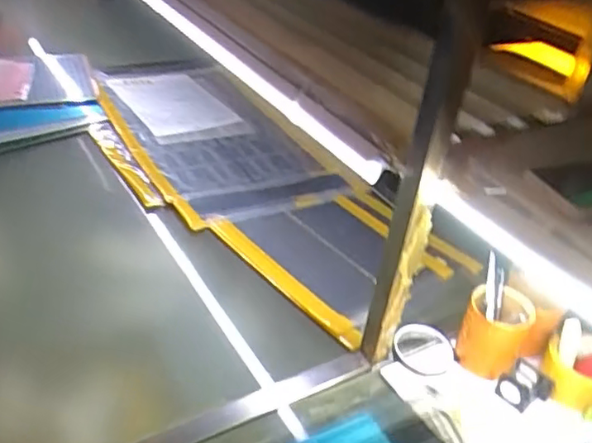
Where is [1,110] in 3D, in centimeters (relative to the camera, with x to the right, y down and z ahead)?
(-60.2, -22.7, 123.7)

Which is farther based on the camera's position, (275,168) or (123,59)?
(123,59)

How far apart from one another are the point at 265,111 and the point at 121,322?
0.554 meters

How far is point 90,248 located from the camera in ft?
3.374

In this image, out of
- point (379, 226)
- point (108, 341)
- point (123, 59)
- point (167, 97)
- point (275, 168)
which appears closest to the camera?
point (108, 341)

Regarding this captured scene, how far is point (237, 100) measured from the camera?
4.332 ft

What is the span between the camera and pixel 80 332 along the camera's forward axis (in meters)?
0.867

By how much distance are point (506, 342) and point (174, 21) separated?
763 millimetres

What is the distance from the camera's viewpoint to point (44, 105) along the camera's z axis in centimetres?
126.4

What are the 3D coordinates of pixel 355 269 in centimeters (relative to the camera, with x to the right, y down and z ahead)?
(9.6, 7.7, 96.8)

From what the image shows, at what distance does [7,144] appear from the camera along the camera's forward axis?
3.840ft

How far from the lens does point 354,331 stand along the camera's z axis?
0.858 meters

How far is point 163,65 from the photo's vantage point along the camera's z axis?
1.506m

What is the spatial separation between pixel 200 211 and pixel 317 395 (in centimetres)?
40.2

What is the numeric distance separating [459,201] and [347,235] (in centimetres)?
34.5

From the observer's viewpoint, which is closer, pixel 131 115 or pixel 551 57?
pixel 131 115

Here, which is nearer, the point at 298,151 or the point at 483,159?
the point at 483,159

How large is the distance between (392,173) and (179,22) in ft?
1.850

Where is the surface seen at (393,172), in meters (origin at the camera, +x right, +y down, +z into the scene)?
(0.114, -0.058, 0.709)

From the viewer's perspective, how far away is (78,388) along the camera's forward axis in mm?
784

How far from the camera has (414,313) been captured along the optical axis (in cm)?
93.5

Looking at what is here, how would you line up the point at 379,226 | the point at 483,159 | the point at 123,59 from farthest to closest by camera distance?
the point at 123,59 > the point at 379,226 > the point at 483,159

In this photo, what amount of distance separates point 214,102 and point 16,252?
58.6cm
